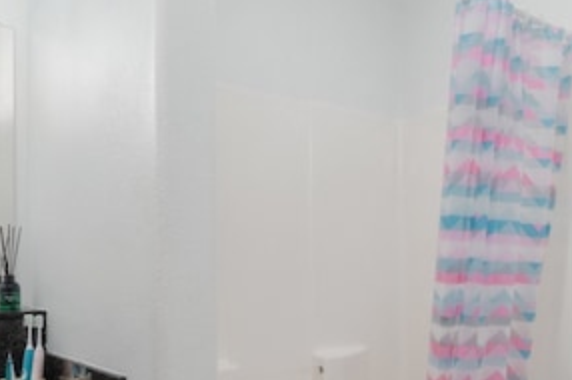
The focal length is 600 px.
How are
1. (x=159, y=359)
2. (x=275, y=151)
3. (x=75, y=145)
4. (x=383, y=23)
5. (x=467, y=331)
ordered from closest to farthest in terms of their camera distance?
(x=159, y=359)
(x=75, y=145)
(x=467, y=331)
(x=275, y=151)
(x=383, y=23)

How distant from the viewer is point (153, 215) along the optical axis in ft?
3.60

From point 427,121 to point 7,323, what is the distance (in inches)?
72.9

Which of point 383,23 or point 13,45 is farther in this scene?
point 383,23

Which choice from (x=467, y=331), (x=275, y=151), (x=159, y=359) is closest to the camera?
(x=159, y=359)

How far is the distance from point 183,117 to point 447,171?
980mm

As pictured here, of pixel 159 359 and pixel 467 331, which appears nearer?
pixel 159 359

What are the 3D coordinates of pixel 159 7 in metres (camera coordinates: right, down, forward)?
(-0.23, -0.33, 1.15)

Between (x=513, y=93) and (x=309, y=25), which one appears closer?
(x=513, y=93)

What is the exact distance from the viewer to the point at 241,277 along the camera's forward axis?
6.87 ft

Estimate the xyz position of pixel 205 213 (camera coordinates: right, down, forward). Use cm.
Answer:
(-16, 5, 115)

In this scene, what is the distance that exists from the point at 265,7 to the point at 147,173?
4.72 ft

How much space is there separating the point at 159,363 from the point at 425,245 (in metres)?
1.73

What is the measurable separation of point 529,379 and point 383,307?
64 centimetres

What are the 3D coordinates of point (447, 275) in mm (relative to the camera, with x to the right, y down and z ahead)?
(475, 258, 1770)

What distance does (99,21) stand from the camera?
137 cm

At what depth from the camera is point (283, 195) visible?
2.25m

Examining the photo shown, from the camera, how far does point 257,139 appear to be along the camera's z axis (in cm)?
221

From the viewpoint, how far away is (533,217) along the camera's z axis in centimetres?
200

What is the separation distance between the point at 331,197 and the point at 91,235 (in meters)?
1.23

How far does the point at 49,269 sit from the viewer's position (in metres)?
1.59

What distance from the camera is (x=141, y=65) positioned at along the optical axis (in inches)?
46.5

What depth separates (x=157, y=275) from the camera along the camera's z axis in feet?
3.52
